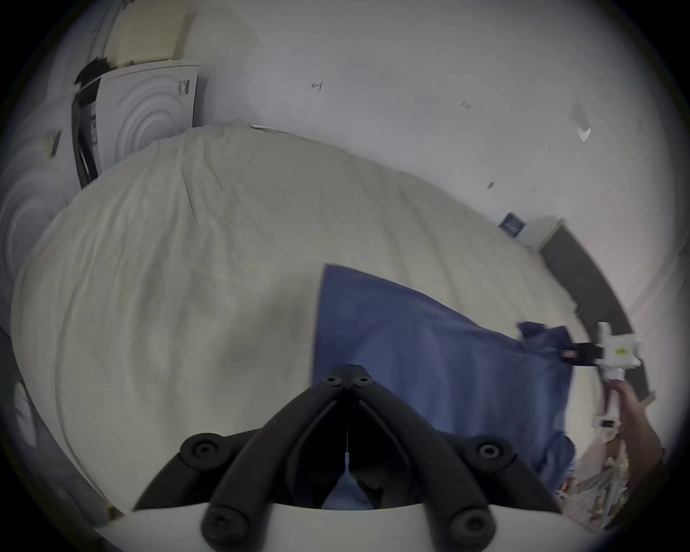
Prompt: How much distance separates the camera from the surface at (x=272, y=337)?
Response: The surface at (x=272, y=337) sits about 20.4 centimeters away.

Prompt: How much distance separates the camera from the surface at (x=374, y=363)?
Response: The surface at (x=374, y=363) sits about 21.4 centimeters away.

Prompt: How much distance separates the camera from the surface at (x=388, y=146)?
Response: The surface at (x=388, y=146) sits about 81.7 centimeters away.

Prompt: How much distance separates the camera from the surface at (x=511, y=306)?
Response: The surface at (x=511, y=306) sits about 42.7 centimeters away.

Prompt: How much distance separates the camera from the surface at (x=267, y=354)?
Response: The surface at (x=267, y=354) sits about 19.2 centimeters away.

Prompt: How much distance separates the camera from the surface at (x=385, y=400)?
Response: The surface at (x=385, y=400) sits about 7.2 centimeters away.

